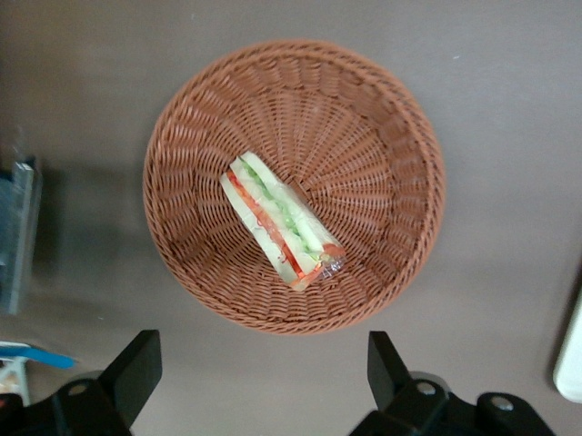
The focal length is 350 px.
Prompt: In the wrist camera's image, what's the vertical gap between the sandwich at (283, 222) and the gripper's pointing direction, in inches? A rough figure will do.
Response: 1 up

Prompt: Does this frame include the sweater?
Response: No.

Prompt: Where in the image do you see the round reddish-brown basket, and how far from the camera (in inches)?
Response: (382, 137), 14 inches

